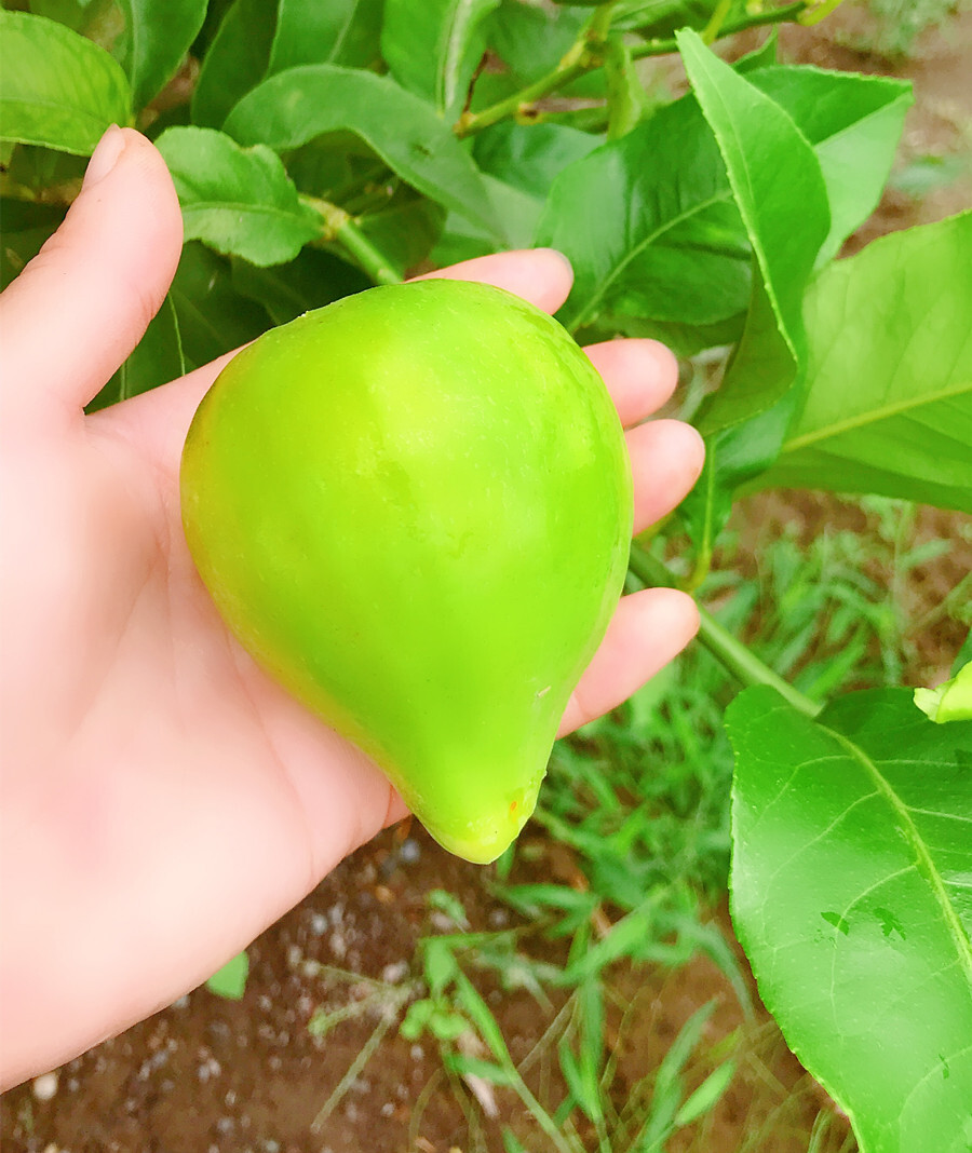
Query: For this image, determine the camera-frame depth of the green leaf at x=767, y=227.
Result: approx. 33.4 cm
